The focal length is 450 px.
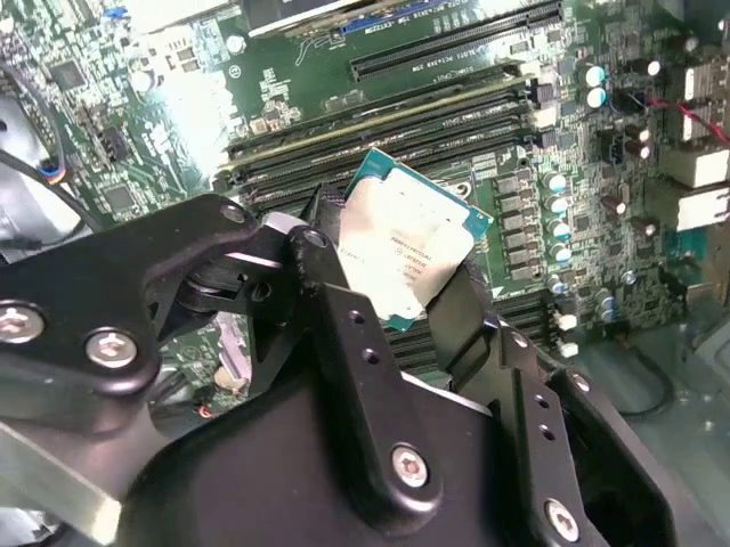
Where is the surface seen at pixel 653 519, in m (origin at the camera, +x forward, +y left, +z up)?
(0.085, -0.055, -0.047)

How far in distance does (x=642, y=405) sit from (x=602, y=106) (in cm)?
15.2

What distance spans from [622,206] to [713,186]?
0.121 ft

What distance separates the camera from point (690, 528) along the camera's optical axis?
0.273ft

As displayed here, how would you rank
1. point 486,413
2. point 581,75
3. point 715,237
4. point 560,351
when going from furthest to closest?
point 560,351 > point 715,237 > point 581,75 > point 486,413

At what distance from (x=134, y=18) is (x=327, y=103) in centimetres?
8.7

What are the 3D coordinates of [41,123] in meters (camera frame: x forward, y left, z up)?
(0.212, 0.153, 0.070)

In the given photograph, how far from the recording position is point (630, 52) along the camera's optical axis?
19.9cm

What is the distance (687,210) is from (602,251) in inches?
1.91

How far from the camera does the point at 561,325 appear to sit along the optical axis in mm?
249

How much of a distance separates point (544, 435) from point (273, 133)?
0.584 ft

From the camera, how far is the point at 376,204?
0.457ft

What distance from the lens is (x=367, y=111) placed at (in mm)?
210

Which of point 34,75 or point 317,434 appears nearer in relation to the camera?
point 317,434

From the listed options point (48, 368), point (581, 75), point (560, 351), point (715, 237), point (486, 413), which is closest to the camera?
point (48, 368)

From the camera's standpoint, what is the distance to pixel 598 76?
0.196 metres

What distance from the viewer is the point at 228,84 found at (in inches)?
8.07

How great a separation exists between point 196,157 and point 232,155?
0.085 ft

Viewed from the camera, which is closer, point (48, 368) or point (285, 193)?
point (48, 368)

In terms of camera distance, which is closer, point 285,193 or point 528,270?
point 285,193

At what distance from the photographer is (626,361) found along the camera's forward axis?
0.850 feet

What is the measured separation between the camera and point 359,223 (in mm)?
142

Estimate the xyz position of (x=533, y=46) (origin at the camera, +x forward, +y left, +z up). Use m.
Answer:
(0.197, -0.075, 0.099)
